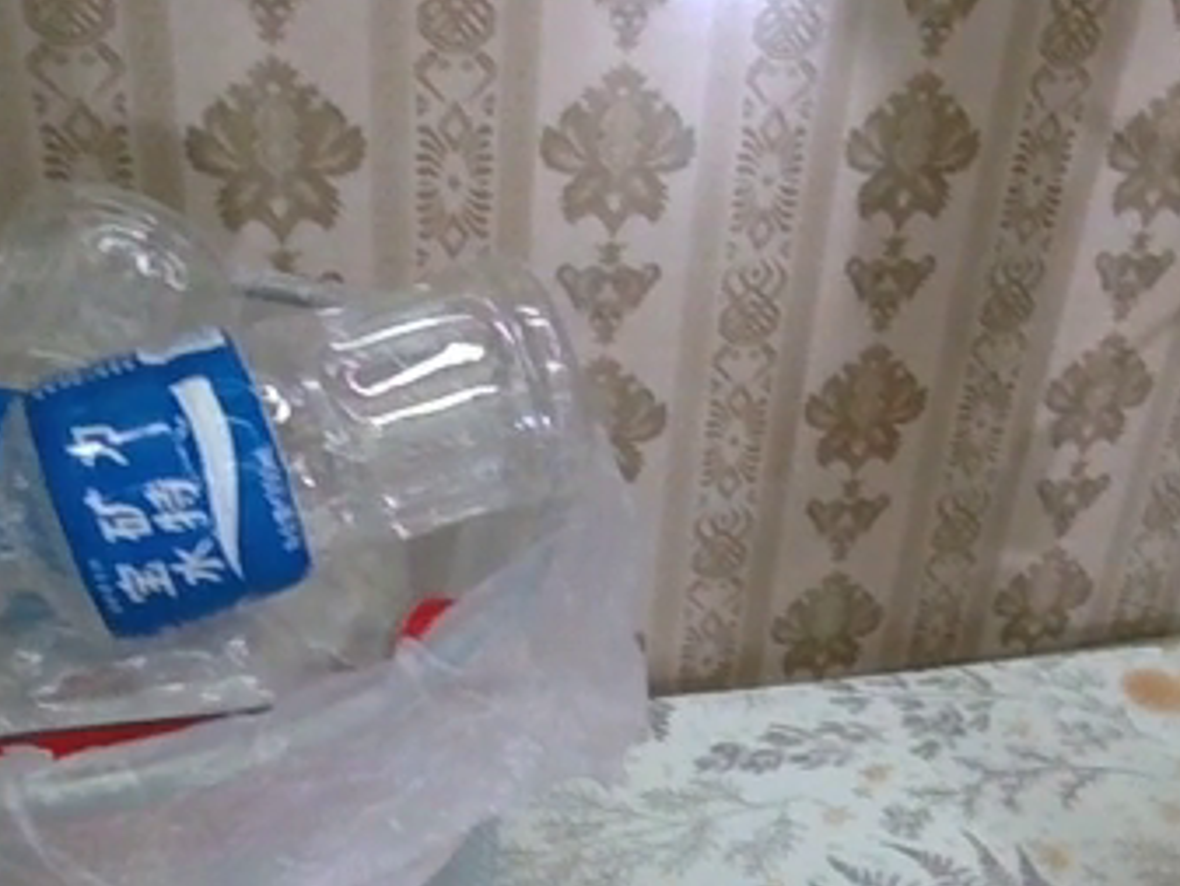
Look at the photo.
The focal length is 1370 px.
> If the gripper always grabs whichever remaining object is closest to the camera, would it grab the label at (159, 446) later than the wallpaper at (1108, 138)?
no
> A helper must lay a rope straight from the camera to one object. Which requires the longest rope, the label at (159, 446) or the wallpaper at (1108, 138)?
the wallpaper
> Should a person facing the camera turn left to look at the wallpaper at (1108, 138)?
yes
> With y growing downward, would a filter keeping objects whose y is smaller than the y of the label at (159, 446) keep the wallpaper at (1108, 138)?
yes
